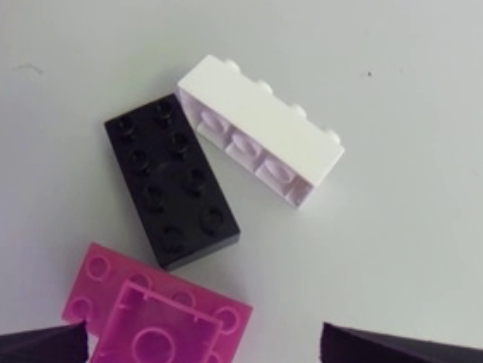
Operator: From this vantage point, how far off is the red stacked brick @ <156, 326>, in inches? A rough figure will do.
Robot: 4 inches
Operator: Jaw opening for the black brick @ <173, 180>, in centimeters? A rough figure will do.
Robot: 3 centimeters
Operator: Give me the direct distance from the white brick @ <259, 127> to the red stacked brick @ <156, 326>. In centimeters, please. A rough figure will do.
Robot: 8 centimeters
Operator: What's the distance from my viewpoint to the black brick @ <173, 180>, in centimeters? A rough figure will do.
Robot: 14 centimeters
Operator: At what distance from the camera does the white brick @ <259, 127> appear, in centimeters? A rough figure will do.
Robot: 13 centimeters
